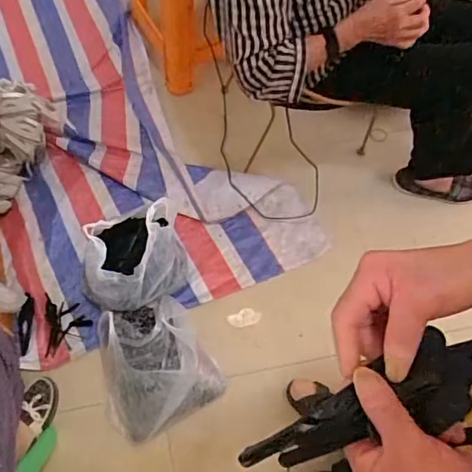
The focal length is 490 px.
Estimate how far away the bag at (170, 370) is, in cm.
115.4
